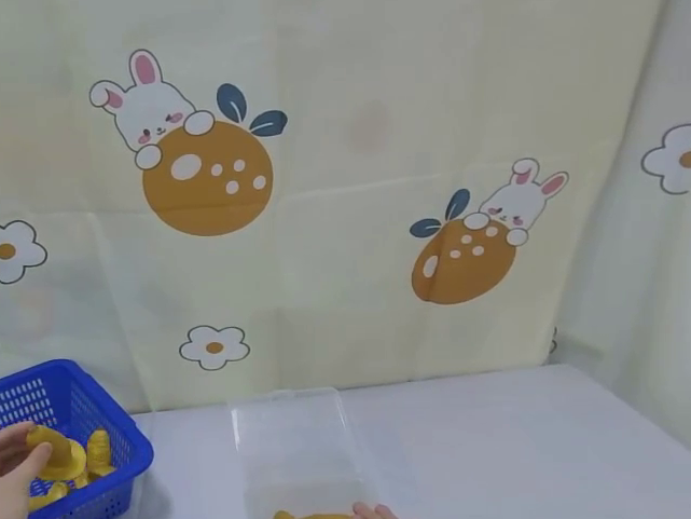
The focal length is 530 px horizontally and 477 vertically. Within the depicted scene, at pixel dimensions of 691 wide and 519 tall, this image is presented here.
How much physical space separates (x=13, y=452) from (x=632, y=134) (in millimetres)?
829

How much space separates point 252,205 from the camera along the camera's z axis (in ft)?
1.850

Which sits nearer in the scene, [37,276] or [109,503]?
[109,503]

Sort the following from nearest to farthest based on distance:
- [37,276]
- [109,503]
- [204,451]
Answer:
[109,503] < [37,276] < [204,451]

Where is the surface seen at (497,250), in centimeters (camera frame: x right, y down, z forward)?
(17.3, -1.1, 72.5)

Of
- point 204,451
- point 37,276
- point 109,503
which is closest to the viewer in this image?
point 109,503

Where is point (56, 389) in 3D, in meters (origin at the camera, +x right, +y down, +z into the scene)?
(-0.383, 0.195, 0.638)

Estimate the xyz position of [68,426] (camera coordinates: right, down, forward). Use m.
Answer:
(-0.376, 0.258, 0.654)

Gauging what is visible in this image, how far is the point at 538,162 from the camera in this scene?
68.0cm

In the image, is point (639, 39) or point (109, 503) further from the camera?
point (639, 39)

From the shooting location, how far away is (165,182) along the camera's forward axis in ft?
1.718

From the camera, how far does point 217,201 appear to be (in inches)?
21.70

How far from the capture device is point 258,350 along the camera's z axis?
2.258 feet

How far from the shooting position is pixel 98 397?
57.9cm

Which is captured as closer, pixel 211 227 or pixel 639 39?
pixel 211 227

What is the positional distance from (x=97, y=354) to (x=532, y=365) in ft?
2.023

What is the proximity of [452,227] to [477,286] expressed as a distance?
10.6 cm

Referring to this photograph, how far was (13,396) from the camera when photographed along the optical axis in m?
0.604

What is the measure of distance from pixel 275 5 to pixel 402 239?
12.27 inches

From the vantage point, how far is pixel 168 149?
0.508 metres

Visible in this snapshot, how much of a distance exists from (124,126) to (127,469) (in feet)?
1.255

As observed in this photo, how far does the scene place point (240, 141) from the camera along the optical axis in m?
0.530

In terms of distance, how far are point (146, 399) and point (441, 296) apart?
1.386 ft
